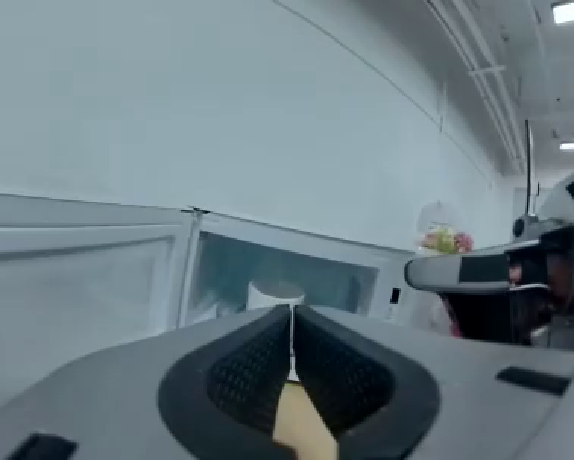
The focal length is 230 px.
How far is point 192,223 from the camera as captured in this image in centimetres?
34.1

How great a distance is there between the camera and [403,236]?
183.4 centimetres

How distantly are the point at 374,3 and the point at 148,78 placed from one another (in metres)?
1.939

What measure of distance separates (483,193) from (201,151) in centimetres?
414.6

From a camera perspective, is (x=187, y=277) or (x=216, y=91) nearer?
(x=187, y=277)

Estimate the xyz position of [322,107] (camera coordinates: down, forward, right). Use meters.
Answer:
(-0.716, 1.205, 0.211)

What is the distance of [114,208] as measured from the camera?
190 millimetres

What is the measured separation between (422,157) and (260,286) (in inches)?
82.34

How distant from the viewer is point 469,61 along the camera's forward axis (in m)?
1.538

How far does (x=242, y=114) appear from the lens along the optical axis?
38.32 inches

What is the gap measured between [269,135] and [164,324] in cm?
96.8

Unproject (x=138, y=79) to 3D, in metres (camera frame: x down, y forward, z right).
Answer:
(-0.586, 0.708, -0.610)

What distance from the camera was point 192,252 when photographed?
0.357 meters

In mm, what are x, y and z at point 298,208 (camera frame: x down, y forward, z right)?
(-115, 1238, 62)

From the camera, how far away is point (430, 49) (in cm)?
179.8

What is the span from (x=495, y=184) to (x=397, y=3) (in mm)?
3796

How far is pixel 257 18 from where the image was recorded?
2.932 feet

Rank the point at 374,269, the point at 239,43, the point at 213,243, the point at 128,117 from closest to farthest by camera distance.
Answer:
the point at 374,269 → the point at 213,243 → the point at 128,117 → the point at 239,43

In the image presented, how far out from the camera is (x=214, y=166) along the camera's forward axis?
3.147 feet

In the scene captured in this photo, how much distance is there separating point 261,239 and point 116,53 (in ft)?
3.296

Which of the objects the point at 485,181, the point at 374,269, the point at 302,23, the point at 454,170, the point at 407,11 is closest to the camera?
the point at 374,269

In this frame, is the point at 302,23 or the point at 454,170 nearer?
the point at 302,23

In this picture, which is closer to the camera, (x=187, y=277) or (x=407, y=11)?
(x=187, y=277)
